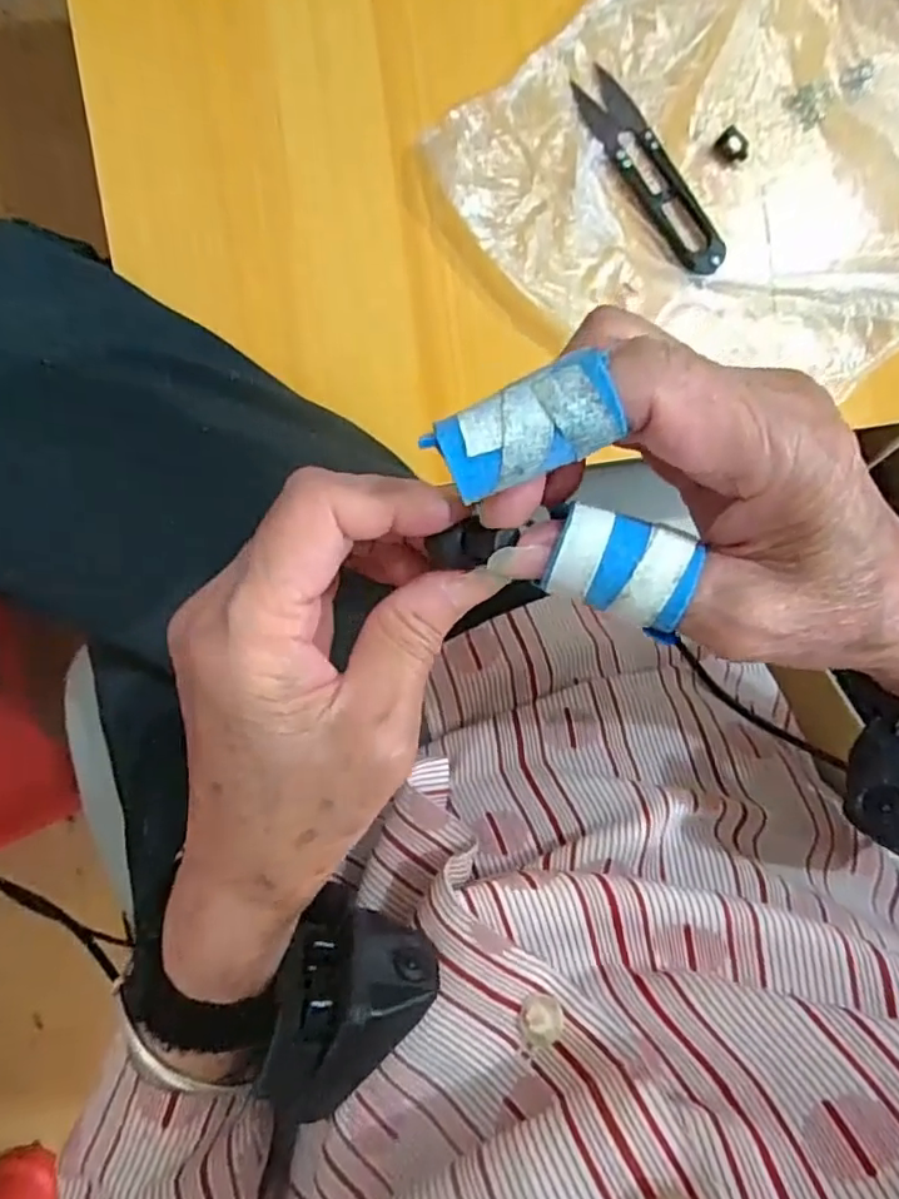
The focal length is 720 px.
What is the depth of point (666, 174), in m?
0.318
